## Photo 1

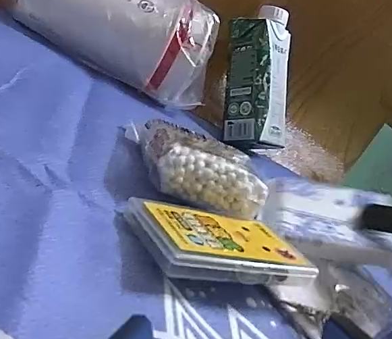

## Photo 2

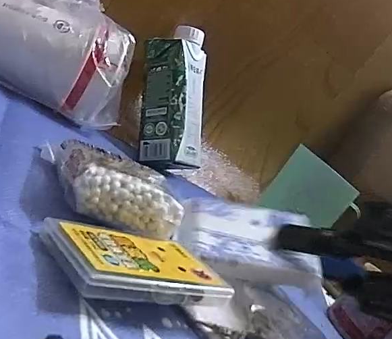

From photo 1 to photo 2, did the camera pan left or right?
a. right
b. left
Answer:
a
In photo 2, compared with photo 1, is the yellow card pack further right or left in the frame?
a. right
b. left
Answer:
b
